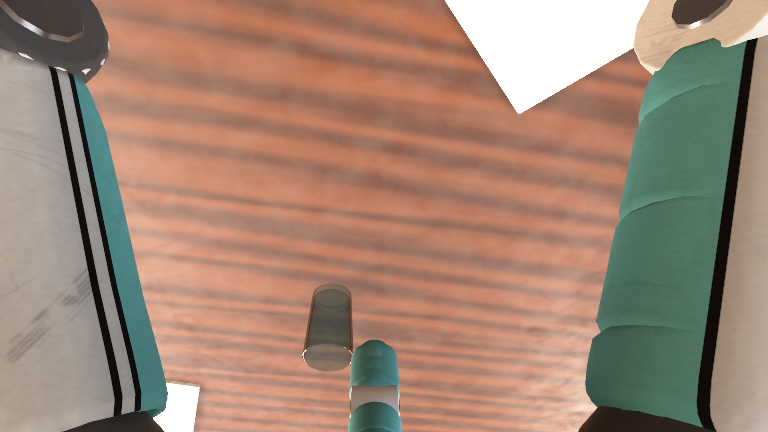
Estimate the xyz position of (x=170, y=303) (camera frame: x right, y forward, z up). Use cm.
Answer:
(-30.0, 73.3, -12.3)

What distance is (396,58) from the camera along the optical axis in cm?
49.5

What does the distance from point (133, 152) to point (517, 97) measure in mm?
408

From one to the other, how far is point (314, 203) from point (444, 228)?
6.42 inches

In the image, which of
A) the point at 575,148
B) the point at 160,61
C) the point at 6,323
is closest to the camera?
the point at 6,323

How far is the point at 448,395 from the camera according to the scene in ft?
3.017

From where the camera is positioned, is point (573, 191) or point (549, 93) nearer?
point (549, 93)

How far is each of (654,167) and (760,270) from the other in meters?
0.014

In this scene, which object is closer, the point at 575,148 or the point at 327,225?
the point at 575,148

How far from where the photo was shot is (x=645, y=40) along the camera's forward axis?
62 millimetres

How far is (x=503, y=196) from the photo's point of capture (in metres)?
0.614

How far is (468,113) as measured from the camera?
0.537m

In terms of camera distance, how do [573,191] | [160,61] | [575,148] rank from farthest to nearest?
[573,191], [575,148], [160,61]

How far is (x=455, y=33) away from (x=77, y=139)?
46.8cm

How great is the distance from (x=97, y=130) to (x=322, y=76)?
46.9cm

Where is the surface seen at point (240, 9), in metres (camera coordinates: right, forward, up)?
(-0.127, 0.461, 0.183)

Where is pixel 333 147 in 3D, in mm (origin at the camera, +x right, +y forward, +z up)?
(-54, 562, 74)

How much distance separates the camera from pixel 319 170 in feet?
1.910

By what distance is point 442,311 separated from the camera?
0.758 meters

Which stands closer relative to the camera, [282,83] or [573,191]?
[282,83]

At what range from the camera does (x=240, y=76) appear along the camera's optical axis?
50.4 cm

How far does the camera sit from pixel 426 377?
87.8 cm

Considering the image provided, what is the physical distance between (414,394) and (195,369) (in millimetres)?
372
